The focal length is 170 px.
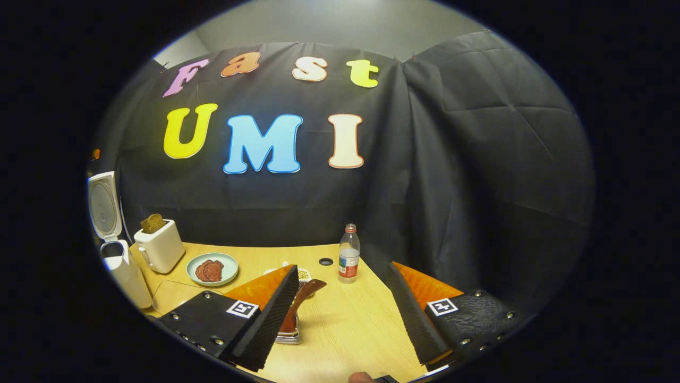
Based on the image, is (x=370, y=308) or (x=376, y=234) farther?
(x=376, y=234)

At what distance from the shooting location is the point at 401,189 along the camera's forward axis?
0.72 m

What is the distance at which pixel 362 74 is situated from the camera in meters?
0.72

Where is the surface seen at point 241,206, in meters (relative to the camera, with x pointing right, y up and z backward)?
(-0.435, -0.059, -0.661)

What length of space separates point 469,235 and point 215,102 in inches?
50.37

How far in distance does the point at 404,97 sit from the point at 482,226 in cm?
78.0

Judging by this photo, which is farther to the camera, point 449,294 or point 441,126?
point 441,126

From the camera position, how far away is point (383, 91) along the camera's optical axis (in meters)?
0.74

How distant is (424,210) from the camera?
2.008 feet

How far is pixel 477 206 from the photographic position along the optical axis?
0.47 m

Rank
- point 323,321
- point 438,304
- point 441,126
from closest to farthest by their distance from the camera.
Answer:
point 438,304 → point 323,321 → point 441,126

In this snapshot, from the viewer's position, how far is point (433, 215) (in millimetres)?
585

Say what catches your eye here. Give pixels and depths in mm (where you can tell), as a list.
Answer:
- chopstick holder (289, 332)
- wooden spoon (304, 295)
- bottle (349, 260): 427 mm

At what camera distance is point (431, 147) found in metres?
0.62

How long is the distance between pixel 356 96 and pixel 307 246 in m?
0.86

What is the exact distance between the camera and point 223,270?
43.0cm

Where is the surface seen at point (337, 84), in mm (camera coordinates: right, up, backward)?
(-15, 628, -695)

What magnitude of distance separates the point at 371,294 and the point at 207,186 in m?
0.80
